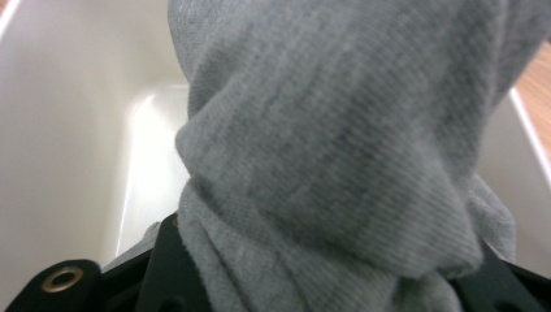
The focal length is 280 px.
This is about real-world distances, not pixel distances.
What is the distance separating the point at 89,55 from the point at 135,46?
0.029 meters

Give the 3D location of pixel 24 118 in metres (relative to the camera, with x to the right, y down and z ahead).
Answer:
(-0.104, -0.015, 0.116)

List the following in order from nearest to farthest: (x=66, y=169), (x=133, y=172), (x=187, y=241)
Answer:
(x=187, y=241) → (x=66, y=169) → (x=133, y=172)

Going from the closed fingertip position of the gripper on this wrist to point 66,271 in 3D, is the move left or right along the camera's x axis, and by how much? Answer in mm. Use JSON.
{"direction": "left", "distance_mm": 56}

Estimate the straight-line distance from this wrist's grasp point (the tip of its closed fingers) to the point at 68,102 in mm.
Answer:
121

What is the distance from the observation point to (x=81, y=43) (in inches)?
5.66

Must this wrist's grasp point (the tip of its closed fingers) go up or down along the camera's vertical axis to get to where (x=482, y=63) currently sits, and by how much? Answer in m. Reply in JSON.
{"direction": "up", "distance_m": 0.022}

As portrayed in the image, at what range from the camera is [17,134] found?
0.113m

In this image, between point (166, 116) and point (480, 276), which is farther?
point (166, 116)

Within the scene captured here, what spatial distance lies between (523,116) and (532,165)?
0.77 inches

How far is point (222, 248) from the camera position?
2.59 inches

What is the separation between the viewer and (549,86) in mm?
241

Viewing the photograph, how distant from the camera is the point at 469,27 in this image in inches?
1.75

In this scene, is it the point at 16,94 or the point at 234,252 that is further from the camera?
the point at 16,94

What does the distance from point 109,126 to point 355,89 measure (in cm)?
18.1

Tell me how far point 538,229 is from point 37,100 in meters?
0.208

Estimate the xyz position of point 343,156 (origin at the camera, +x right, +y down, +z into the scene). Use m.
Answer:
(0.012, 0.000, 0.051)

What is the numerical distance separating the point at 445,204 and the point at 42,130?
0.155m

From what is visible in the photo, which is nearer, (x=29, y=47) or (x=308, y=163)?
(x=308, y=163)

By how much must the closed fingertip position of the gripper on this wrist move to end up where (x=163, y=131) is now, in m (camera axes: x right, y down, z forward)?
(-0.087, -0.023, 0.084)

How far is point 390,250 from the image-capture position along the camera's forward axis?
53mm

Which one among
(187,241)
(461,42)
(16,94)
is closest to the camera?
(461,42)

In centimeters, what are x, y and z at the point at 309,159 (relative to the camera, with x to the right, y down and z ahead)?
(0.7, 0.1, 5.3)

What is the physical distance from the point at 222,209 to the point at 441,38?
5.6cm

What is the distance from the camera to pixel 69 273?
6.4 cm

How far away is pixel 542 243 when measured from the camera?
0.102 m

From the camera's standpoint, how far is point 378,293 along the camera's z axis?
0.056 meters
